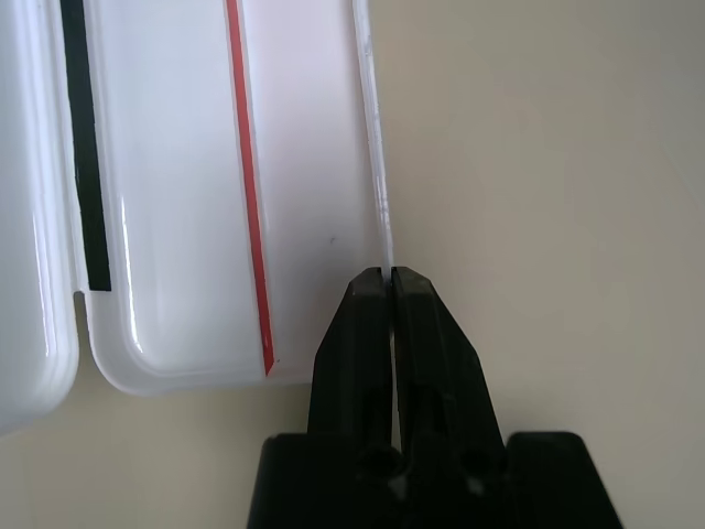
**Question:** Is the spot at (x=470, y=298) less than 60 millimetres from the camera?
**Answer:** No.

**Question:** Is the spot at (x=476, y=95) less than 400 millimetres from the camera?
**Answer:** Yes.

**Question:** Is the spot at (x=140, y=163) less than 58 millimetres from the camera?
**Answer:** No.

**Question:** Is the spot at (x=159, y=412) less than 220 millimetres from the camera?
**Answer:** Yes.

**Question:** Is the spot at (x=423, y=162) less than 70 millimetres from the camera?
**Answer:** No.

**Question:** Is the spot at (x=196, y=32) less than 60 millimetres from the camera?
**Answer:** No.

